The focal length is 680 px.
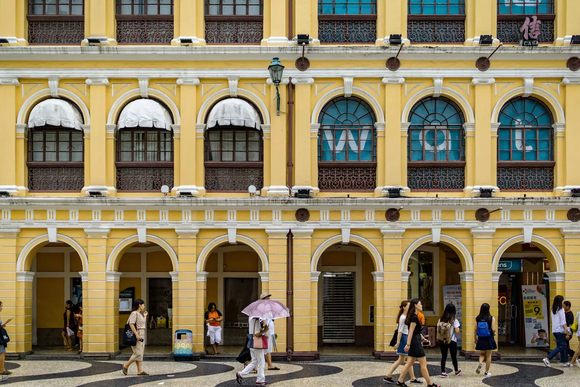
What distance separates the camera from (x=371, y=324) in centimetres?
2195

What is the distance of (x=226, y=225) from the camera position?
19.4 m

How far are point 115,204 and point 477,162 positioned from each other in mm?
10351

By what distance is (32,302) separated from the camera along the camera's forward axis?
2138 centimetres

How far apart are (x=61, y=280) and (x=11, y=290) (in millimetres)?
2836

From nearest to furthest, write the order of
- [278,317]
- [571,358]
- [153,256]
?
1. [278,317]
2. [571,358]
3. [153,256]

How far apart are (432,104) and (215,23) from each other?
6773 millimetres

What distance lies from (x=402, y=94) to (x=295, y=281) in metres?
6.21

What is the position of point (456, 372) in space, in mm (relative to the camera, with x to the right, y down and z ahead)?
(3978, 4277, 16234)

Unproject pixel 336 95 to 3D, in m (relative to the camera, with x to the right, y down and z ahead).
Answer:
(1.35, -2.82, 19.67)

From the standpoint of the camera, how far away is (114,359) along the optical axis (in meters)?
19.1

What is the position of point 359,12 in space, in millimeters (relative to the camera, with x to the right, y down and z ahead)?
(2028, -5296, 19859)

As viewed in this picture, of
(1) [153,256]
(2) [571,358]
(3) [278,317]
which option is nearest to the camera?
(3) [278,317]

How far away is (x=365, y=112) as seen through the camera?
1988cm

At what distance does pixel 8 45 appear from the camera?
63.8 feet

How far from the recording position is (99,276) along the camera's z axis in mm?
19391

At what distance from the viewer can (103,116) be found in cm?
1953

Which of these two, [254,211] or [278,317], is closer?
[278,317]

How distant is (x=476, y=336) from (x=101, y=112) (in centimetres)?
1185

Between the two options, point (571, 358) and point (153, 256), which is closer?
point (571, 358)

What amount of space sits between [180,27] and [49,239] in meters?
7.16

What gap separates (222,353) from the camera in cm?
1994

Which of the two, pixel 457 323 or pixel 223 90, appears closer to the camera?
pixel 457 323
